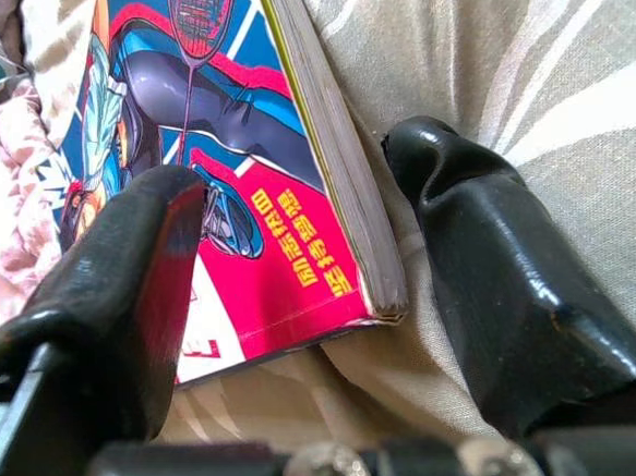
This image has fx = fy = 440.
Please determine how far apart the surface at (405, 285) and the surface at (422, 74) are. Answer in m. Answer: Around 0.048 meters.
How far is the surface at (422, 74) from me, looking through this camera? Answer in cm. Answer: The depth is 10.0 centimeters.
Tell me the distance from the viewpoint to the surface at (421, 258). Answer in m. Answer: The camera is 0.103 meters from the surface at (421, 258).
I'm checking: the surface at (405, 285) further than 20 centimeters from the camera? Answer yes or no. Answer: No
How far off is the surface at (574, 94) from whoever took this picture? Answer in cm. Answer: Estimated at 8.1 centimeters.
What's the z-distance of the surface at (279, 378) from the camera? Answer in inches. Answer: That's 5.9 inches.
